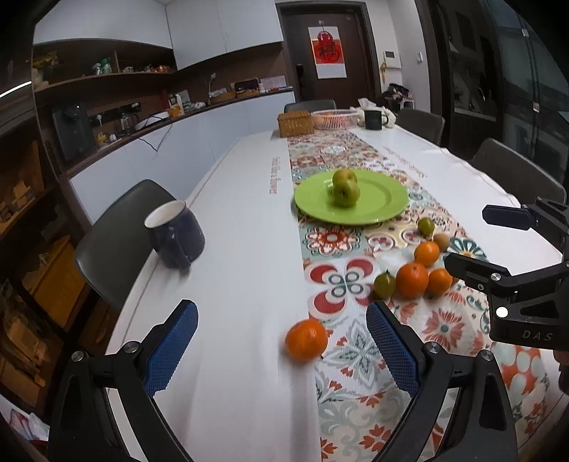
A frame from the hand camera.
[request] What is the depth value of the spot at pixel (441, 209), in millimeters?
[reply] The camera is 335 millimeters from the spot at pixel (441, 209).
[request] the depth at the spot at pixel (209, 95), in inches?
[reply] Approximately 70.2 inches.
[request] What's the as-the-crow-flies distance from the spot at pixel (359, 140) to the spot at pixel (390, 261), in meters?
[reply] Roughly 0.649 meters in a straight line.
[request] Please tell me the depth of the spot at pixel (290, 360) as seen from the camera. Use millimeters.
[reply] Maybe 196 millimeters.
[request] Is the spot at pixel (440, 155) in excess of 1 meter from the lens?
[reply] No.
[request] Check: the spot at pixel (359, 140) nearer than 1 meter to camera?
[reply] Yes.
